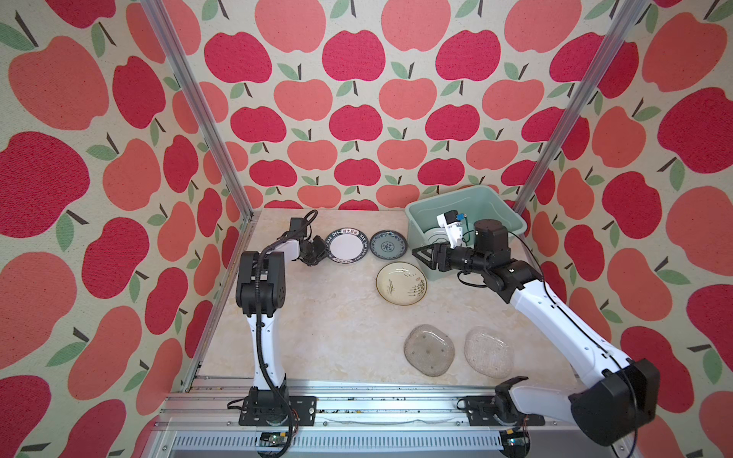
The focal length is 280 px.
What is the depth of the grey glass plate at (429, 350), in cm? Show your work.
Physical span ≈ 14.7 cm
Edges: (412, 367), (446, 334)
Span in pixels = √((446 − 412)² + (367 − 334)²) = 47 px
Distance = focal length × physical span / span in pixels = 280 × 14.7 / 47 = 87.6 cm
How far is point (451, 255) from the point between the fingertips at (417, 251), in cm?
10.7
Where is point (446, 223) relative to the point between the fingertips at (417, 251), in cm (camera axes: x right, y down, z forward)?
5.6, -7.0, -7.0
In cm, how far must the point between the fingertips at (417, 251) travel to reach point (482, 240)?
19.2
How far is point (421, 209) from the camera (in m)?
1.021
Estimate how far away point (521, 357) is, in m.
0.847
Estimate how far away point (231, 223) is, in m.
1.161
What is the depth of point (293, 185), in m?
1.169
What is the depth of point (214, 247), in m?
1.023
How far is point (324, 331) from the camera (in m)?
0.910
